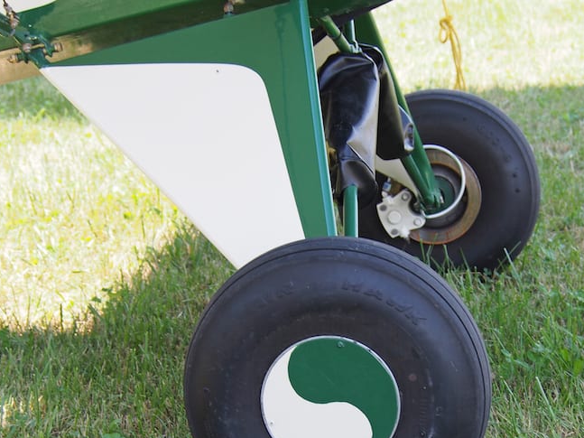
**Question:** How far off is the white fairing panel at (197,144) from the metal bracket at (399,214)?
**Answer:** 0.81 m

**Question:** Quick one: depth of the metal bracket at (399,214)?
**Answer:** 2.71 m

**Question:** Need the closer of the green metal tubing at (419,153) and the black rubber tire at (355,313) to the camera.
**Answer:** the black rubber tire

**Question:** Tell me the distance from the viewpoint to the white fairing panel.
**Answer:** 2.03 m

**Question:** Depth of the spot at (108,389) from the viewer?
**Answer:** 2.44 m

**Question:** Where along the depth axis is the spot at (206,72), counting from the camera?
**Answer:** 2.01 m

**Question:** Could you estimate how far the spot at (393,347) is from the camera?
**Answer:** 1.89 m

